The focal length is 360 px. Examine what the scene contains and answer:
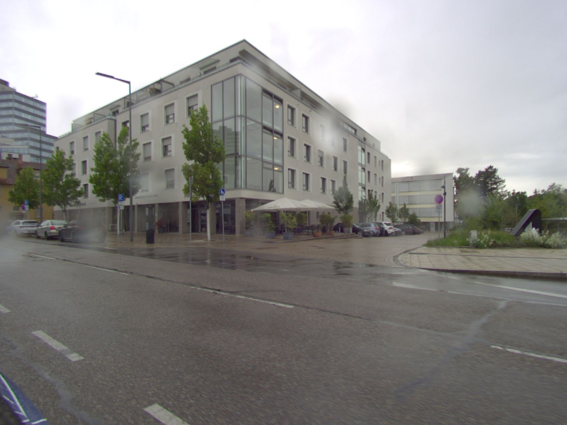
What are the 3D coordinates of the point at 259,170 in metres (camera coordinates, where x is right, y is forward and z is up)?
(-2.30, 34.22, 3.92)

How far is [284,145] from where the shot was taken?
1328 inches

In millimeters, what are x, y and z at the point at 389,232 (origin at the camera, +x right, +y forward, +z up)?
(12984, 43678, -2384)

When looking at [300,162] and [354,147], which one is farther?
[354,147]

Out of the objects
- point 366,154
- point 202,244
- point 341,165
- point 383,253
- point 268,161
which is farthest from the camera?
point 366,154

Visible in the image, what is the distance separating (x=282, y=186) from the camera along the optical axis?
33336 millimetres

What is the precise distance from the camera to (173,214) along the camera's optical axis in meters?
36.8

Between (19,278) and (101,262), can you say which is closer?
(19,278)

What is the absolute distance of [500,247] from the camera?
21.2 m

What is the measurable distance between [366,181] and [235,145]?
30.9m

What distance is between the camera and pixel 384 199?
67.9 m

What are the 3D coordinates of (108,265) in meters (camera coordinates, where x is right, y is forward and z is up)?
(-6.01, 12.59, -1.78)

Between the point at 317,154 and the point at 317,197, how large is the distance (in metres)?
4.75

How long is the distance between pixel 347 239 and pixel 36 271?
73.3ft

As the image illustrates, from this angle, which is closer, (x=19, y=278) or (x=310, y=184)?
(x=19, y=278)

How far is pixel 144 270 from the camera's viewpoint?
1118cm

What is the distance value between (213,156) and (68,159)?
2663 centimetres

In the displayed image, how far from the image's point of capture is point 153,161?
36064 millimetres

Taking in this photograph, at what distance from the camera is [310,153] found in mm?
38955

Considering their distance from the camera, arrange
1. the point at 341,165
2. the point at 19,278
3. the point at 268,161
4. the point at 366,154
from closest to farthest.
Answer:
1. the point at 19,278
2. the point at 268,161
3. the point at 341,165
4. the point at 366,154

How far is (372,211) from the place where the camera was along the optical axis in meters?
42.7

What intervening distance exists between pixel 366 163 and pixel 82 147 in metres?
40.9

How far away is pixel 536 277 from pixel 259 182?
27096mm
